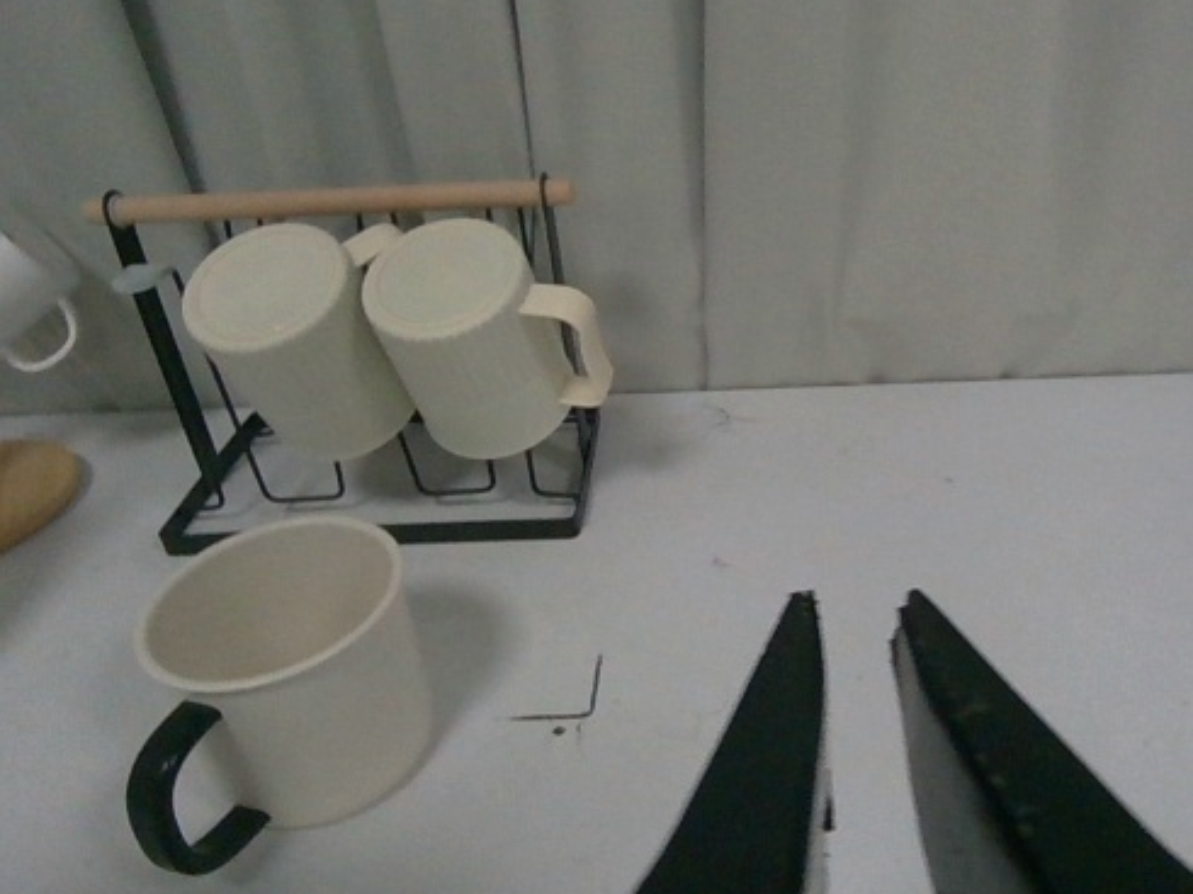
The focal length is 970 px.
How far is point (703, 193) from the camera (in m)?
0.556
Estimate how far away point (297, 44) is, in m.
0.496
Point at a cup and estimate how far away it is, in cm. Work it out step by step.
Location: (285, 642)
Edge pixels: (232, 537), (294, 827)
Apparent size = √((294 − 232)² + (827 − 537)²) = 297 px
Real size ≈ 11.4 cm
Distance = focal length × real size ÷ apparent size = 970 × 11.4 ÷ 297 = 37.2 cm
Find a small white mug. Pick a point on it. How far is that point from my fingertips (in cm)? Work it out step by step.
Where the fingertips would meet: at (813, 610), depth ≈ 10.0 cm
Small white mug: at (15, 273), depth ≈ 49.3 cm
Forward = object depth − fingertip depth = 49.3 − 10.0 = 39.3 cm
Right of the fingertips ≈ -37.9 cm
Down from the fingertips ≈ -8.4 cm
Total distance = √(forward² + right² + down²) = √(39.3² + (-37.9)² + (-8.4)²) = 55.2 cm
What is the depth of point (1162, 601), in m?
0.466
